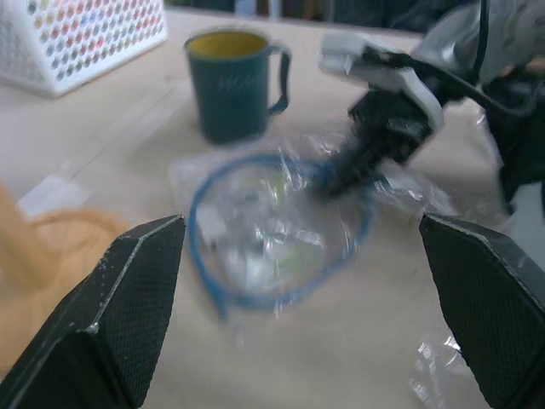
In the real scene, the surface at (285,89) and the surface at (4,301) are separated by 11.7 in, point to point.
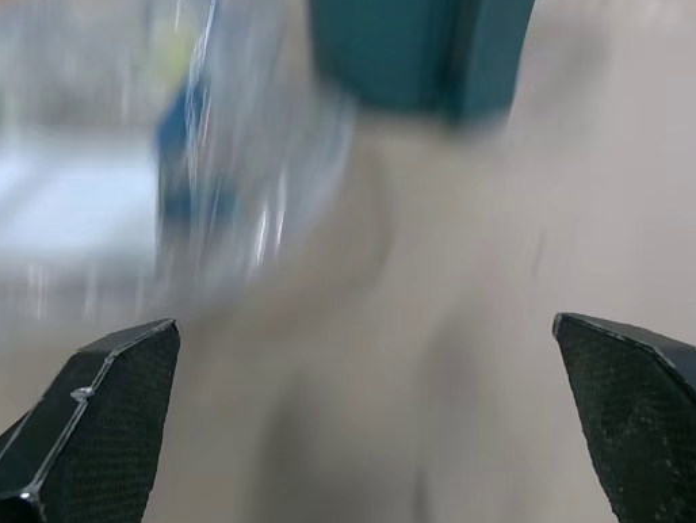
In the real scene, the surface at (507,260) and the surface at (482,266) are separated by 0.3 in, point to point.
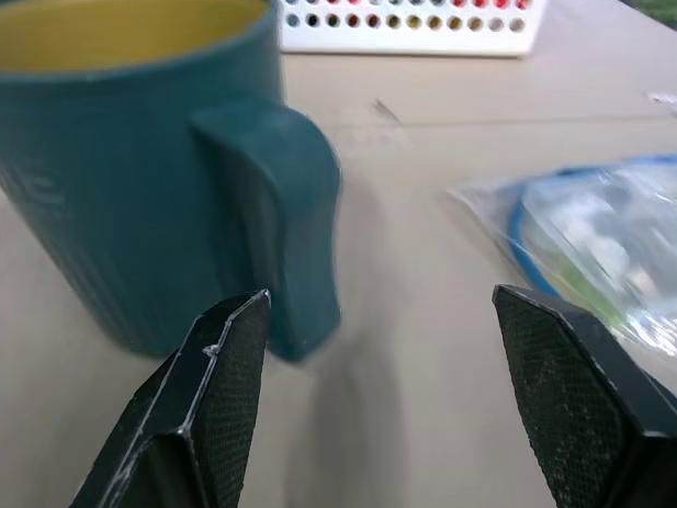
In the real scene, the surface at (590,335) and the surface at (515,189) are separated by 5.3 in, point to point.
